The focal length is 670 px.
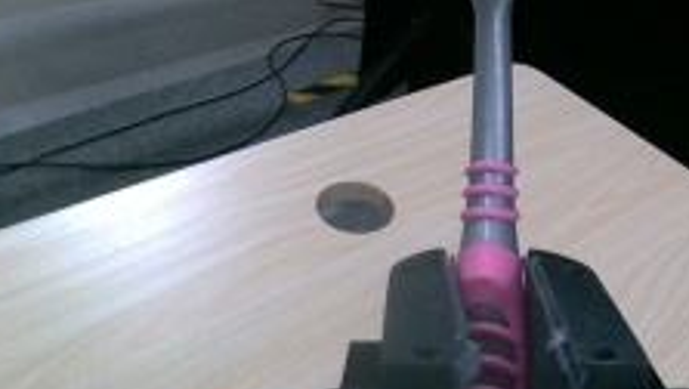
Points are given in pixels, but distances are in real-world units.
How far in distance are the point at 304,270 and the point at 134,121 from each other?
1.365 metres

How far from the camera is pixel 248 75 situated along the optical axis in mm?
1865

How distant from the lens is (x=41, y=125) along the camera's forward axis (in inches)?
63.35

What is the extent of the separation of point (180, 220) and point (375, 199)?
123mm

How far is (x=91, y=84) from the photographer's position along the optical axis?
1719 mm

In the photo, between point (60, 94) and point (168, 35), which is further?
point (168, 35)

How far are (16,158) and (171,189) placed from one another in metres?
1.226

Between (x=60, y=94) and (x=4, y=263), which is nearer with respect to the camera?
(x=4, y=263)

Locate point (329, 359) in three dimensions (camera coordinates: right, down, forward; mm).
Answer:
(-8, 85, 340)

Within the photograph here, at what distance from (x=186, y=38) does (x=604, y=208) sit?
63.38 inches

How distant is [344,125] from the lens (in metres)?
0.503

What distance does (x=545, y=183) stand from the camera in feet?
1.537

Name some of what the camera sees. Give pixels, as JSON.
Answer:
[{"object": "grey-and-pink toothbrush", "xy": [489, 186]}]

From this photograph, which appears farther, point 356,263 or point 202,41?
point 202,41

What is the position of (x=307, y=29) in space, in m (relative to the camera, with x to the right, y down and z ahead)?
(-0.103, -0.490, 2.100)

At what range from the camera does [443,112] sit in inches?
20.74

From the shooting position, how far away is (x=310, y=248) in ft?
1.313

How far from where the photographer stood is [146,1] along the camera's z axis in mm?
1897
